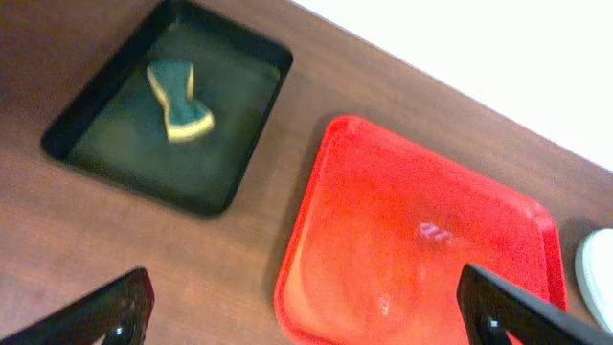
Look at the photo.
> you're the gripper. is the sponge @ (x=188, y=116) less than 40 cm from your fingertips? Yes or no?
yes
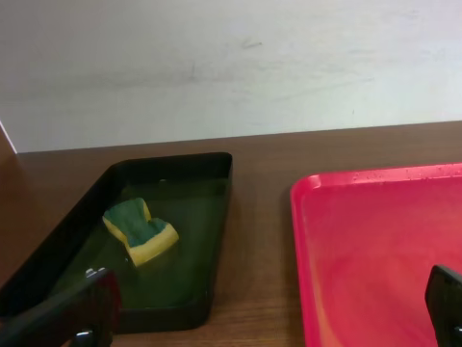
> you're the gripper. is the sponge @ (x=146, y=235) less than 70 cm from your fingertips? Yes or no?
yes
